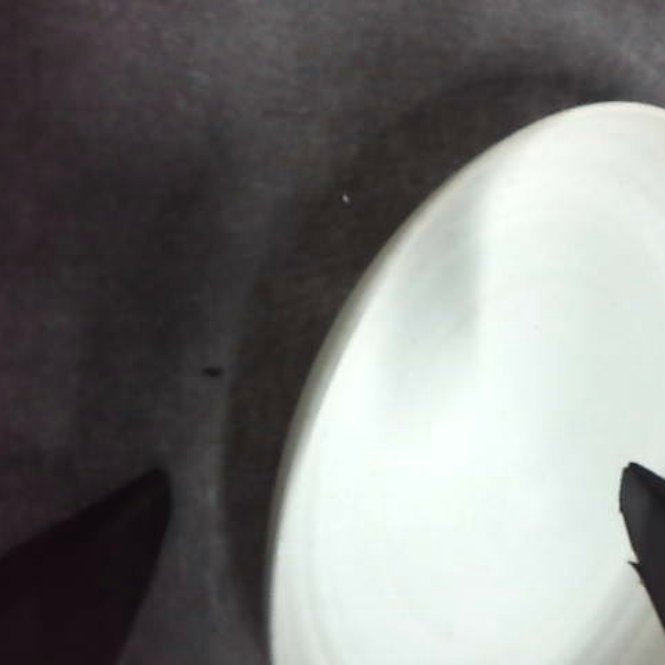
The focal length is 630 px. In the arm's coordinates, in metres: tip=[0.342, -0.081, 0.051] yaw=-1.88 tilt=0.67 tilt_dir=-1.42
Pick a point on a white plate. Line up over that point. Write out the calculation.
White plate: at (570, 319)
Spot straight below the gripper: (341, 457)
Error right in the image: about 0.078 m
Error up in the image: about 0.028 m
Image right, in the arm's axes = (cos(yaw), sin(yaw)) = (cos(-1.88), sin(-1.88)) = (-0.304, -0.953)
Image up, in the arm's axes = (-sin(yaw), cos(yaw)) = (0.953, -0.304)
Move = error right * image right + error up * image up = 0.078 * (-0.304, -0.953) + 0.028 * (0.953, -0.304) = (0.003, -0.083) m
Goal = tip + move = (0.342, -0.081) + (0.003, -0.083) = (0.345, -0.164) m
Length of the move = sqrt(0.003^2 + (-0.083)^2) = 0.083 m
Lined up already (within 0.02 m)? 0.083 >= 0.02, so no
